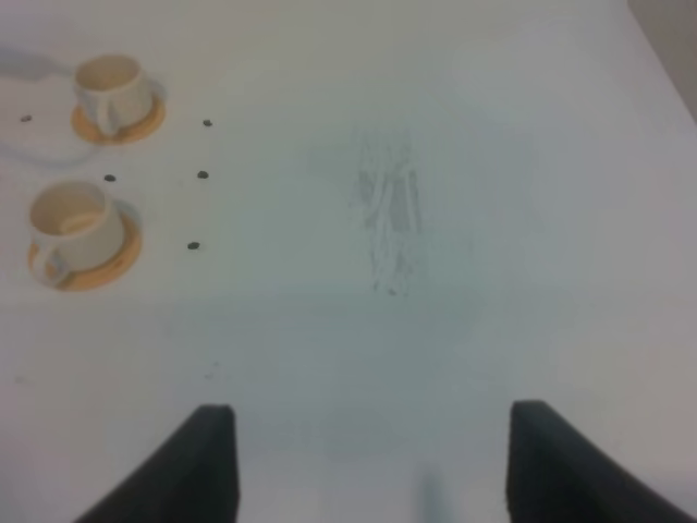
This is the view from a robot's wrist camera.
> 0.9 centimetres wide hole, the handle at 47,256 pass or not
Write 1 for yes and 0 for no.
0
